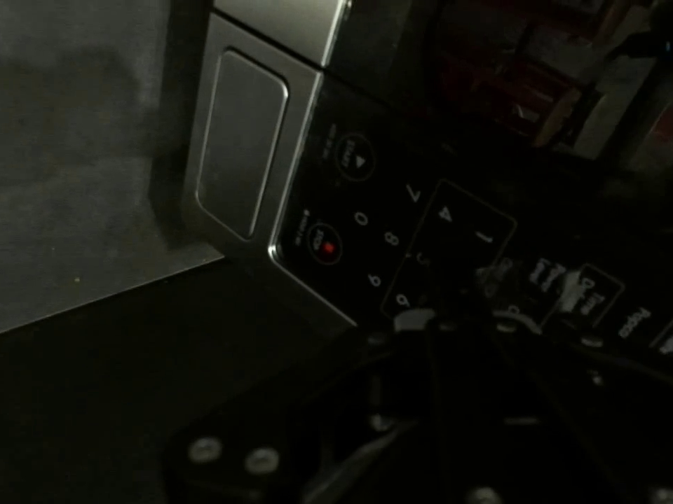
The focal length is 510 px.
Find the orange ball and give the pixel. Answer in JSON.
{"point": null}
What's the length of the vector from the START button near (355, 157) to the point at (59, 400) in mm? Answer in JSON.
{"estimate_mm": 171}
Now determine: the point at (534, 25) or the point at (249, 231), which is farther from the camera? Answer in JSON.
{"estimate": "point at (249, 231)"}
